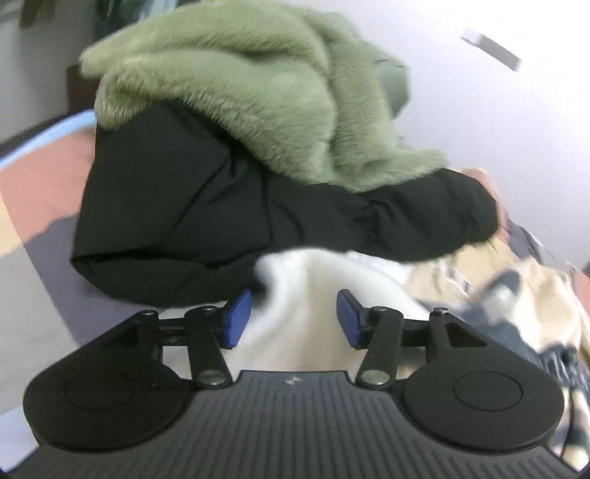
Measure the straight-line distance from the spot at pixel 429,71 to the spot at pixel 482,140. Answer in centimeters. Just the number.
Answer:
47.7
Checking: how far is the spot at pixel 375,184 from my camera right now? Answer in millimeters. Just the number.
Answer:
321
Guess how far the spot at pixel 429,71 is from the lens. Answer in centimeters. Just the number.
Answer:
117.0
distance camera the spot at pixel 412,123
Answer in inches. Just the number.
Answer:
53.9
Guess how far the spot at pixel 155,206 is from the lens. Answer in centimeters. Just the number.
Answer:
15.9
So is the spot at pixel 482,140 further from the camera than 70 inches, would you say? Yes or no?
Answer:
No.
